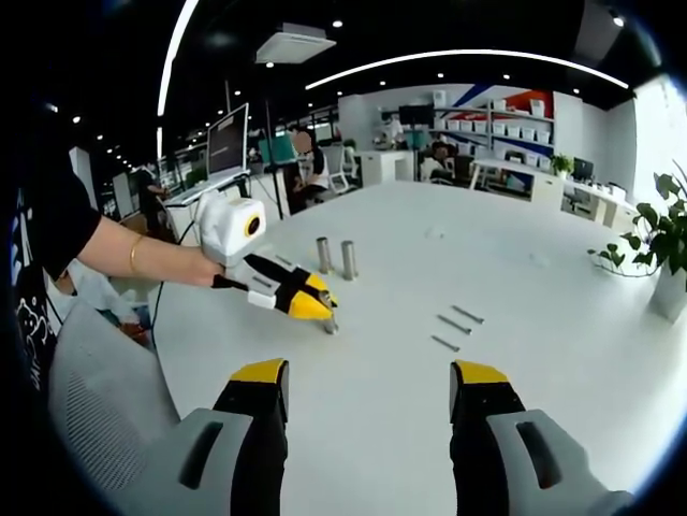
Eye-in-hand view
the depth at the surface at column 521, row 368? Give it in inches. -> 8
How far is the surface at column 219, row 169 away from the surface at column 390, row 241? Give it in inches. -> 29
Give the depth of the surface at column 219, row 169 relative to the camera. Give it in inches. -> 28
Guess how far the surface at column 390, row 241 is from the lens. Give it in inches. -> 20
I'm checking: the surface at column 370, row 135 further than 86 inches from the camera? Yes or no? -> Yes
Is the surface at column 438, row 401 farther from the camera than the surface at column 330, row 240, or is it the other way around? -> surface at column 330, row 240
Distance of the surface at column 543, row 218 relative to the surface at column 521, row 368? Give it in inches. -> 27
